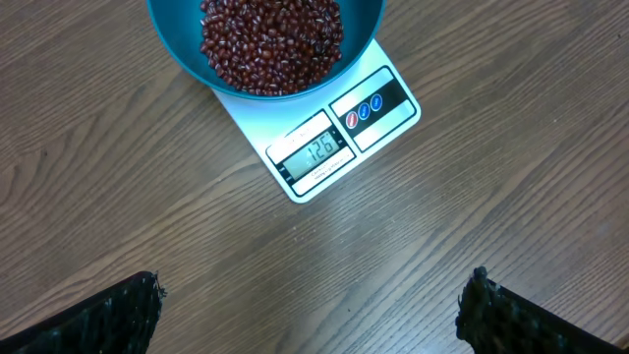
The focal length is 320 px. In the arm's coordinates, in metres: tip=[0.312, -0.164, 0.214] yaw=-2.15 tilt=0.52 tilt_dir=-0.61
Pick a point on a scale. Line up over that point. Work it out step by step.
Scale: pixel (315, 133)
Where the gripper would land: (310, 226)
Gap right in the image ≈ 0.004 m
Gap up in the image ≈ 0.089 m
Image right, in the arm's axes = (cos(yaw), sin(yaw)) = (cos(-2.15), sin(-2.15)) = (-0.547, -0.837)
Image up, in the arm's axes = (-sin(yaw), cos(yaw)) = (0.837, -0.547)
Move = gap right × image right + gap up × image up = 0.004 × (-0.547, -0.837) + 0.089 × (0.837, -0.547) = (0.072, -0.052) m
Target = tip + move = (0.312, -0.164) + (0.072, -0.052) = (0.384, -0.216) m
Distance to move = √(0.072² + (-0.052)²) = 0.089 m
Lined up before moving (within 0.02 m)? 0.089 ≥ 0.02, so no
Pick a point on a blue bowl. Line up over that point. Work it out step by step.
Blue bowl: pixel (175, 14)
Where the gripper would land: (310, 226)
Gap right in the image ≈ -0.106 m
Gap up in the image ≈ 0.168 m
Image right, in the arm's axes = (cos(yaw), sin(yaw)) = (cos(-2.15), sin(-2.15)) = (-0.547, -0.837)
Image up, in the arm's axes = (-sin(yaw), cos(yaw)) = (0.837, -0.547)
Move = gap right × image right + gap up × image up = -0.106 × (-0.547, -0.837) + 0.168 × (0.837, -0.547) = (0.199, -0.003) m
Target = tip + move = (0.312, -0.164) + (0.199, -0.003) = (0.511, -0.167) m
Distance to move = √(0.199² + (-0.003)²) = 0.199 m
Lined up before moving (within 0.02 m)? 0.199 ≥ 0.02, so no
